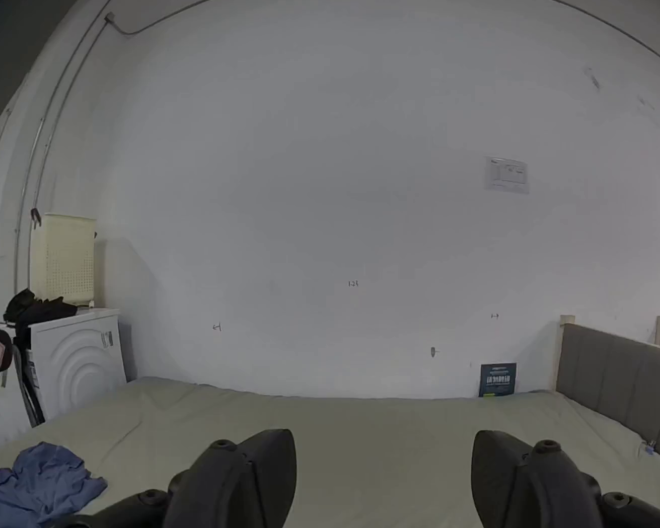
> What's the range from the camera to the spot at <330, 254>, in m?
Roughly 1.192 m
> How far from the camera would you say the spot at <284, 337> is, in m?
Roughly 1.197 m
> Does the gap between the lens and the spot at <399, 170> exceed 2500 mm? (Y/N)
N
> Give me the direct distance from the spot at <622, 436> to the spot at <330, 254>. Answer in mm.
Roughly 1238 mm
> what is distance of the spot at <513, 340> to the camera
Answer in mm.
Roughly 1022 mm
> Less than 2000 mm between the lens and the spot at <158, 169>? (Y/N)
Y
